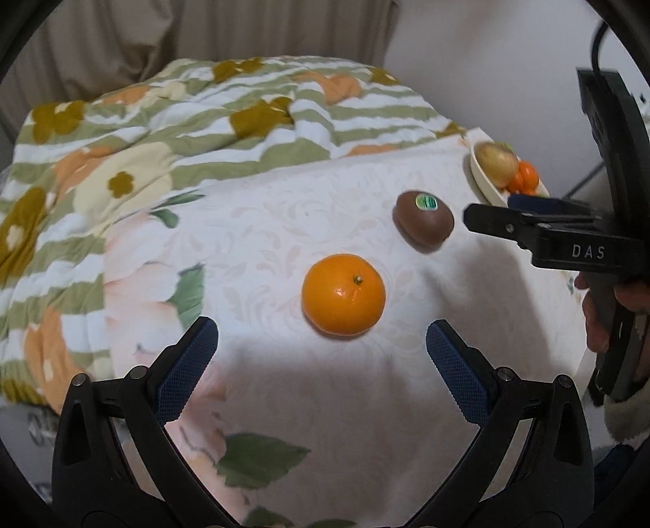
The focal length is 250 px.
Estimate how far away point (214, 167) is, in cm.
48.8
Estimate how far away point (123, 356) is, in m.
0.137
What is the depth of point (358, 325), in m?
0.157
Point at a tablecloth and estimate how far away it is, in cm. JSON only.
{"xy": [284, 228], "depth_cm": 22.4}
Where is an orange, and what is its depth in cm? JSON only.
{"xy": [343, 300], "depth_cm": 15.1}
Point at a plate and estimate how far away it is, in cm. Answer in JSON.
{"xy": [483, 182], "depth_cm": 28.3}
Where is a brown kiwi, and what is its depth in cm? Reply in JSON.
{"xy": [422, 219], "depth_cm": 21.3}
